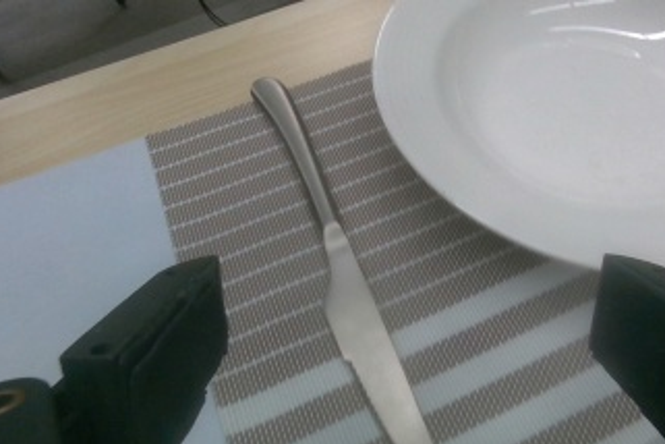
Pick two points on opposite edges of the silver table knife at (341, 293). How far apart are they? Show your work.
Physical size ≈ 1.9 cm
Edges: (323, 301), (365, 284)
Size in pixels = sqrt((365 - 323)^2 + (301 - 284)^2) = 45 px
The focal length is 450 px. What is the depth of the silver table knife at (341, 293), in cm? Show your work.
Depth = focal length * physical size / size in pixels = 450 * 1.9 / 45 = 19.0 cm
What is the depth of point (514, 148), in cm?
21.4
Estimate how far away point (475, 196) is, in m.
0.174
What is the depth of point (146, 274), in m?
0.201
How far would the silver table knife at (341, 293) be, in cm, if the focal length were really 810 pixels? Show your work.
Depth = focal length * physical size / size in pixels = 810 * 1.9 / 45 = 34.2 cm
